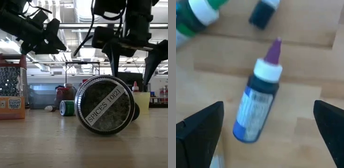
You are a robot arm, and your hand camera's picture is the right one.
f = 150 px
[INFO] the purple-tipped bottle at (257,101) width (real) (m): 0.033
[INFO] max dimension of the purple-tipped bottle at (257,101) (m): 0.123
[INFO] the purple-tipped bottle at (257,101) camera range (m): 0.155
